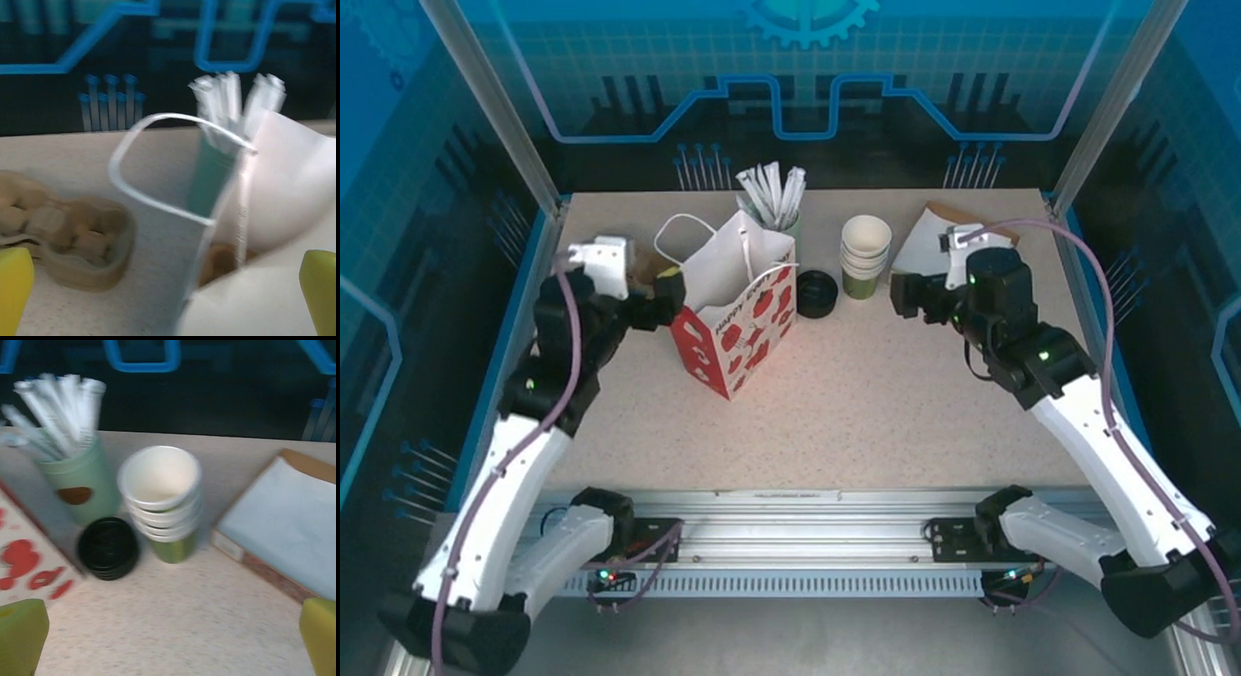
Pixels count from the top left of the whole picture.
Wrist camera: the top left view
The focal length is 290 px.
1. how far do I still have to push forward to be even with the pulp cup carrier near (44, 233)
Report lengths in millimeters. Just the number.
190
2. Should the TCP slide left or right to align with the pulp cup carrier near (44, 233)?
left
